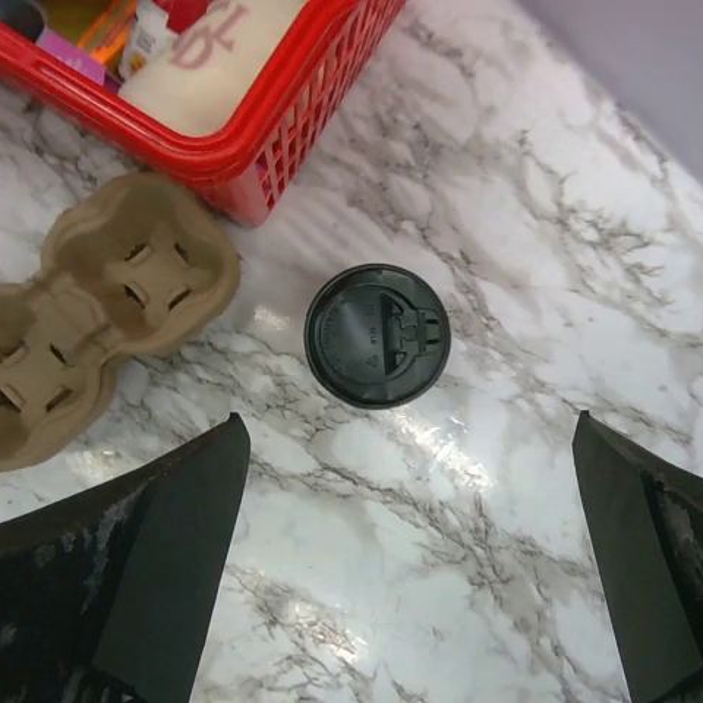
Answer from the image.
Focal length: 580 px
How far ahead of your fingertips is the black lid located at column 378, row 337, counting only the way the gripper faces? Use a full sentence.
The axial distance from the jaws to the black lid located at column 378, row 337 is 5.9 inches.
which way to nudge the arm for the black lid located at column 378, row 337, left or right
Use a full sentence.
Measured against the claw, the black lid located at column 378, row 337 lies left.
